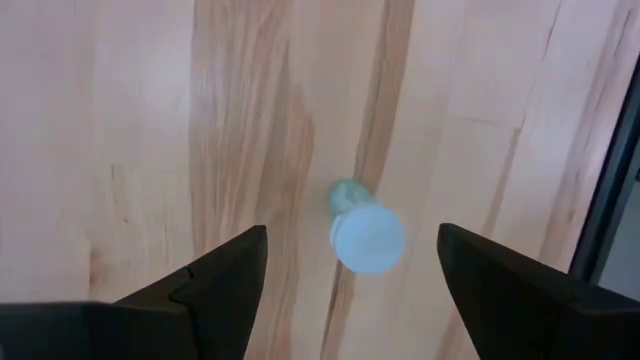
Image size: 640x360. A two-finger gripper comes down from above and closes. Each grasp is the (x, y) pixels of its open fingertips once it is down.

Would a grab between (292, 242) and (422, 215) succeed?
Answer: Yes

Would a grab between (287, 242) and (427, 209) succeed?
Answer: Yes

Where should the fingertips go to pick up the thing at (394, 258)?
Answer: [[310, 243], [402, 191]]

